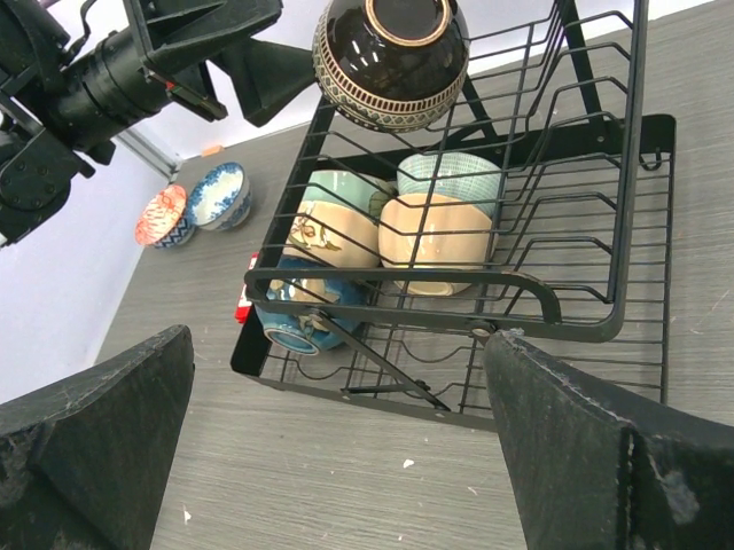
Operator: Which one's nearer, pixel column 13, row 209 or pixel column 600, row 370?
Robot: pixel column 13, row 209
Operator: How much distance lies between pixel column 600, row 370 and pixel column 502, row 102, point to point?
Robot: 35.7 cm
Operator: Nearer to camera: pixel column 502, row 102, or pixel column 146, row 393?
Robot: pixel column 146, row 393
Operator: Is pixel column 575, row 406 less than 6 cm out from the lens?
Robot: no
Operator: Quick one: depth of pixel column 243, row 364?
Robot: 54.9 cm
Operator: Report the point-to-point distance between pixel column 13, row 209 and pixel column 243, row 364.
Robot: 28.6 cm
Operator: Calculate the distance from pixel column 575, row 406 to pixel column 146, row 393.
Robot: 9.2 cm
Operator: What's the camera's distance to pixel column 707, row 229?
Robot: 43.0 cm
